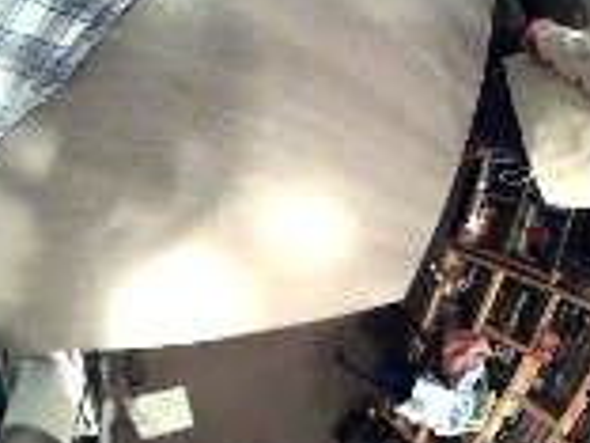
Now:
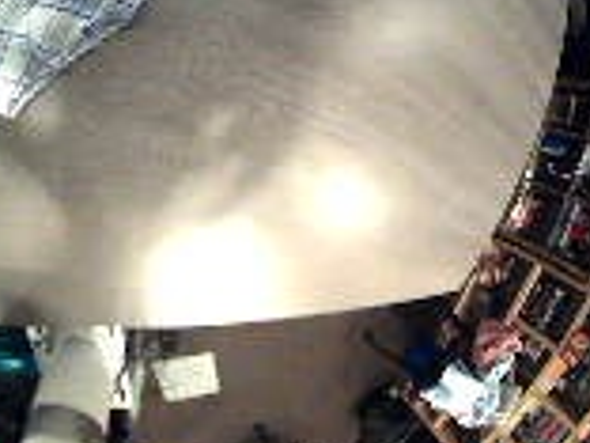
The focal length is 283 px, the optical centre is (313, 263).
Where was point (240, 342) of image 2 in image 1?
[211, 375]
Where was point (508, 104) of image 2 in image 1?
[431, 119]
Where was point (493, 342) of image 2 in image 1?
[461, 350]
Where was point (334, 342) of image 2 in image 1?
[307, 368]
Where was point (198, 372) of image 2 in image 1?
[170, 407]
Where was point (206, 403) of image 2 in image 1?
[181, 438]
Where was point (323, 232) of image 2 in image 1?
[254, 254]
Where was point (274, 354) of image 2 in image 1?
[246, 383]
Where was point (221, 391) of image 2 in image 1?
[196, 425]
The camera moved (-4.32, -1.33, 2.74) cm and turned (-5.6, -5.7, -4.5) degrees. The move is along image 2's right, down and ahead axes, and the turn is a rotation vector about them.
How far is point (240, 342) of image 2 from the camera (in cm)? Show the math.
In image 1: (211, 375)
Lens distortion: too large to triangulate
Estimated depth ≈ 128.0 cm
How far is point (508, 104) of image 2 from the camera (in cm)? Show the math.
In image 1: (431, 119)
Lens distortion: too large to triangulate
Estimated depth ≈ 32.2 cm
